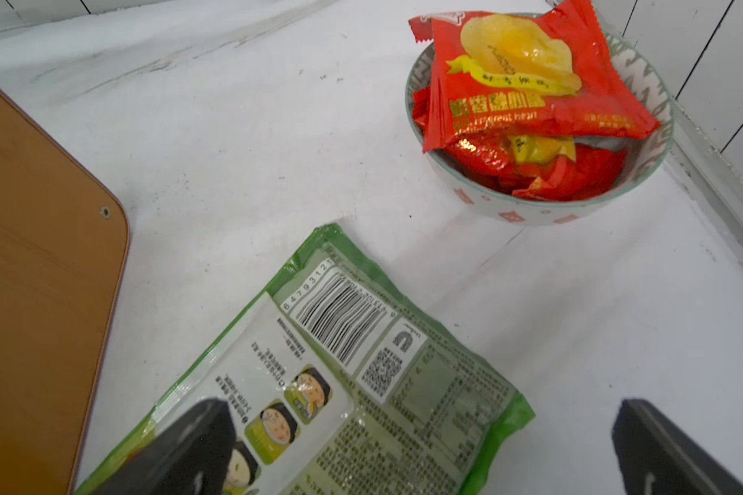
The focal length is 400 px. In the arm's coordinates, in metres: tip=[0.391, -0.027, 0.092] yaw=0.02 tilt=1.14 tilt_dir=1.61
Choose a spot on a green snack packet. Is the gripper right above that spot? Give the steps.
Green snack packet: at (376, 417)
Going straight down, the gripper lands at: (434, 460)
Gap right in the image ≈ -0.022 m
Gap up in the image ≈ 0.013 m
Image right, in the arm's axes = (cos(yaw), sin(yaw)) = (cos(0.02), sin(0.02)) = (1.000, 0.020)
Image up, in the arm's axes = (-sin(yaw), cos(yaw)) = (-0.020, 1.000)
Move = gap right * image right + gap up * image up = -0.022 * (1.000, 0.020) + 0.013 * (-0.020, 1.000) = (-0.022, 0.013) m
Goal = tip + move = (0.391, -0.027) + (-0.022, 0.013) = (0.369, -0.014) m
Distance to move = sqrt((-0.022)^2 + 0.013^2) = 0.026 m
Lined up (within 0.02 m)? 0.026 >= 0.02, so no
